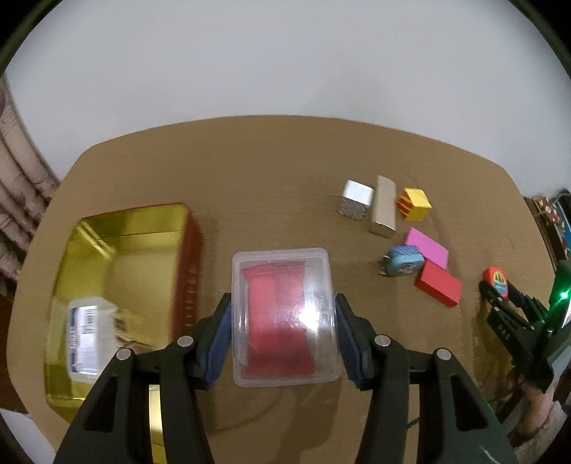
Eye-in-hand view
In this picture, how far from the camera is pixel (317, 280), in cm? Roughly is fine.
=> That's 12 centimetres.
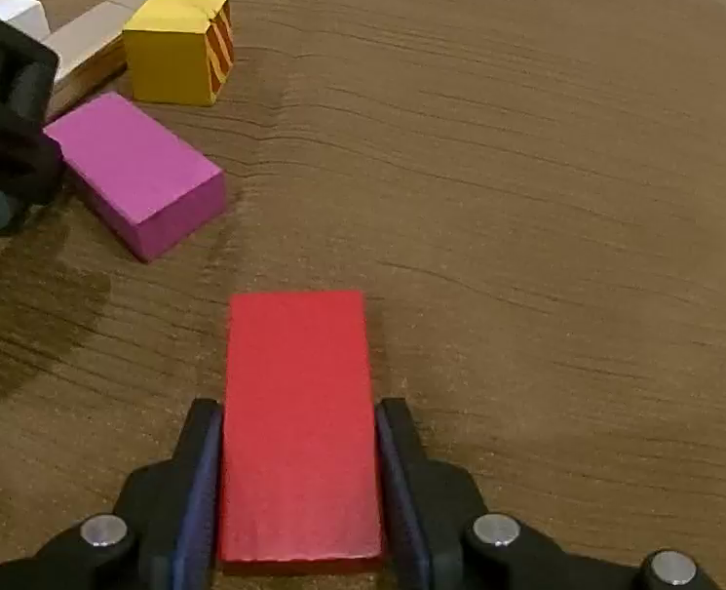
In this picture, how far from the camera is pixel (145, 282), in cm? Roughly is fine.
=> That's 15 centimetres.
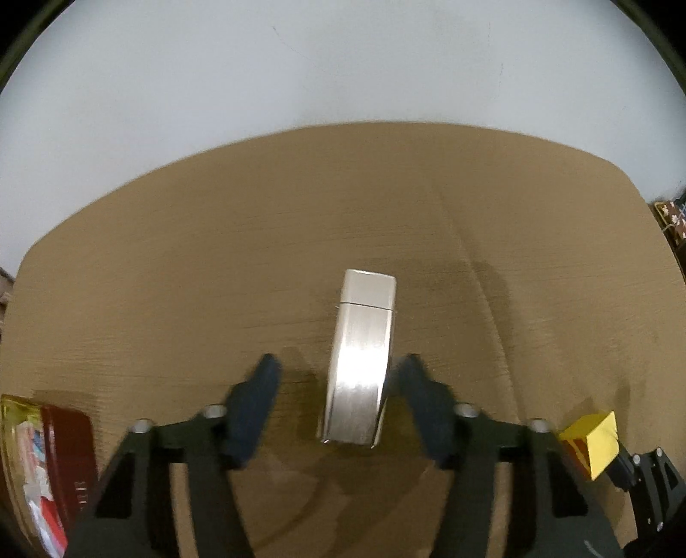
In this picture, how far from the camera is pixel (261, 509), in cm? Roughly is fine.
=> That's 12 centimetres.
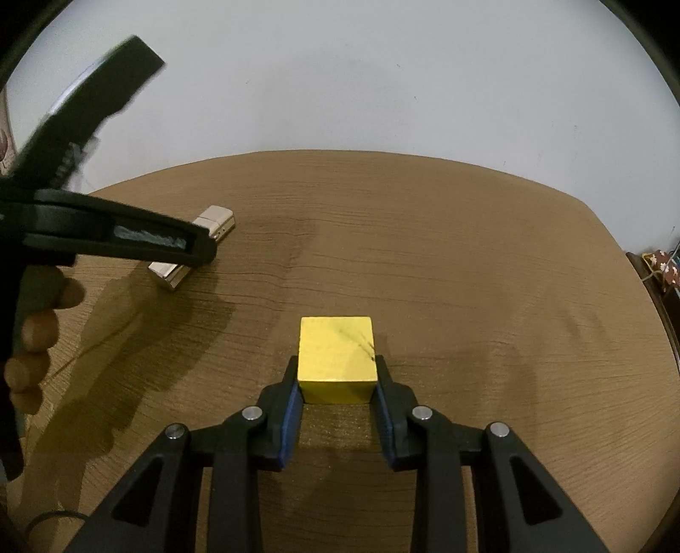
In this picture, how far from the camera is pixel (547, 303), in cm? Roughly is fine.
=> That's 14 centimetres.
